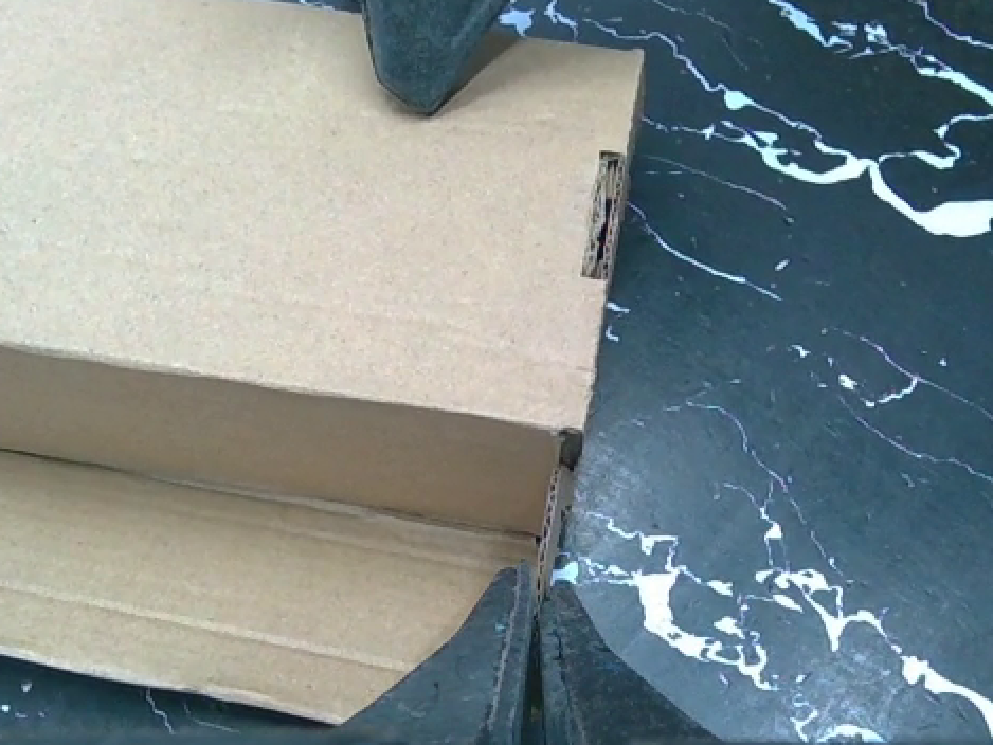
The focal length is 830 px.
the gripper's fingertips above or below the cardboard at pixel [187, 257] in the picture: Below.
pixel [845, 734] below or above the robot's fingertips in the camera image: Below.
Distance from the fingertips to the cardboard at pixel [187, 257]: 0.09 meters.
